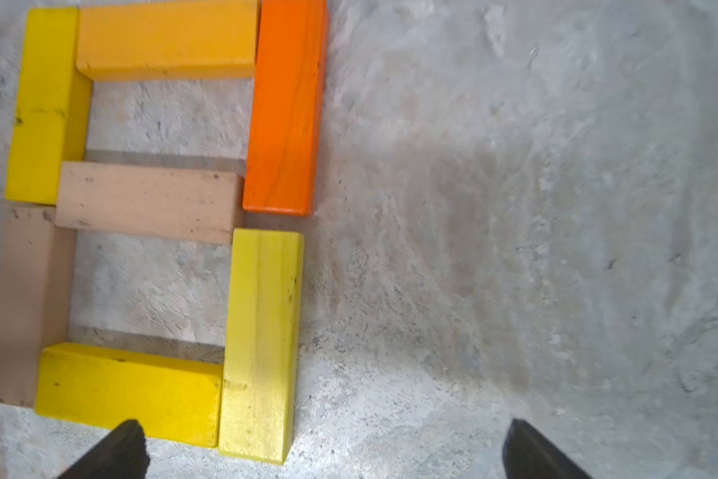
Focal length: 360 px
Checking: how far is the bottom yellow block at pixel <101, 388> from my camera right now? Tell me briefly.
Depth: 16.8 cm.
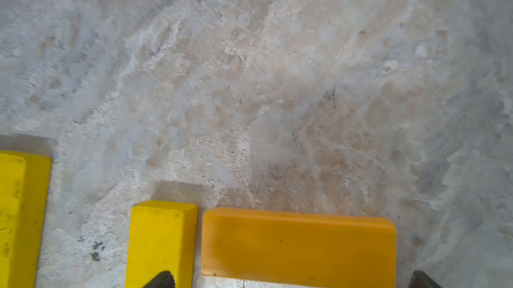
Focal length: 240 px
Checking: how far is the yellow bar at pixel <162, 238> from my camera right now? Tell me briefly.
Depth: 12.0 cm.
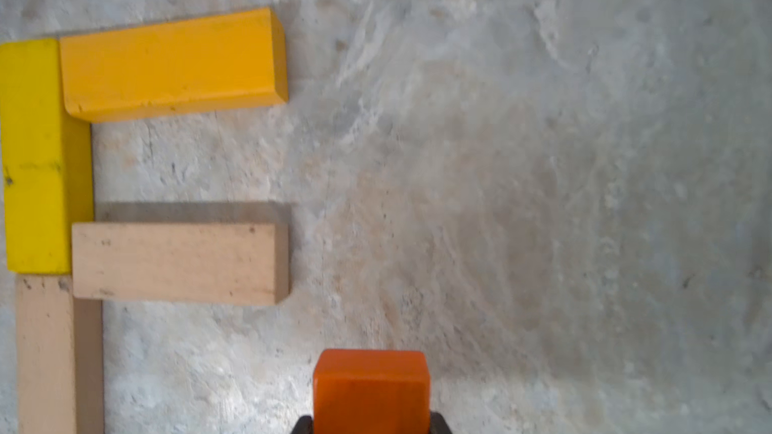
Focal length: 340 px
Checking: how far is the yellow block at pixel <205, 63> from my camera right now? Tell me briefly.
Depth: 13.3 cm.
